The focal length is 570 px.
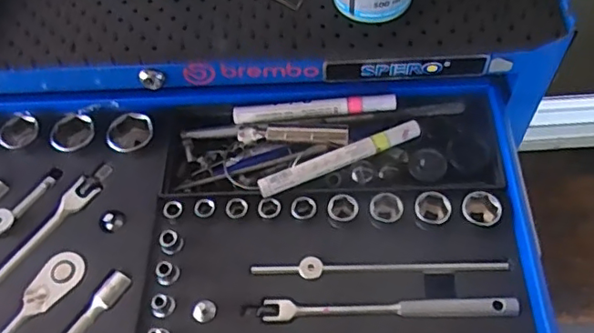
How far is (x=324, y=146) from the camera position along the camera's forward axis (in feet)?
1.544

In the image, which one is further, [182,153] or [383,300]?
[182,153]

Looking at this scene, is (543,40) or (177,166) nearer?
(543,40)

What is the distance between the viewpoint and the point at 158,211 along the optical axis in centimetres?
46.7

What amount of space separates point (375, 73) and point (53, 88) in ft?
0.969

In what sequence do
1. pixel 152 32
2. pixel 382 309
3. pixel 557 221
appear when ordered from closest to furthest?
pixel 382 309, pixel 152 32, pixel 557 221

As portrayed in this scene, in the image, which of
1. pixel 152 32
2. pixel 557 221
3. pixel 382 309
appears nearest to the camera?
pixel 382 309

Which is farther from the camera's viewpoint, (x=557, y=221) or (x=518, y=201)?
(x=557, y=221)

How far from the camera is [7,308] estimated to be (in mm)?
435

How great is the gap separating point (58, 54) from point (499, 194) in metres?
0.370

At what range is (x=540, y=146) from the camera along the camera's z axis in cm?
147.0

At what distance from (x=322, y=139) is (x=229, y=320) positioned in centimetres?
16.3

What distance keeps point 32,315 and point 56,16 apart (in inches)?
9.56

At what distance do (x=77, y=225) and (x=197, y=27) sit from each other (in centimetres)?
19.0

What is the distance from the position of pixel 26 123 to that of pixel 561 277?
1.198 metres

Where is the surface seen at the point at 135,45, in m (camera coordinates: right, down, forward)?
(-0.129, -0.096, 0.453)

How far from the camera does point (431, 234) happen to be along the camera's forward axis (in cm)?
44.4

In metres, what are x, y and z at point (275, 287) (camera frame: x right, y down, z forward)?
(-0.016, 0.092, 0.433)

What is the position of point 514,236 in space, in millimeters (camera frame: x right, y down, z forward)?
(165, 53, 431)

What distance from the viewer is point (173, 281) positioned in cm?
44.1

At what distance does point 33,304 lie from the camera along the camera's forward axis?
17.16 inches

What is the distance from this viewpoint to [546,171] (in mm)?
1452

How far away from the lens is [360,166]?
46.8 centimetres
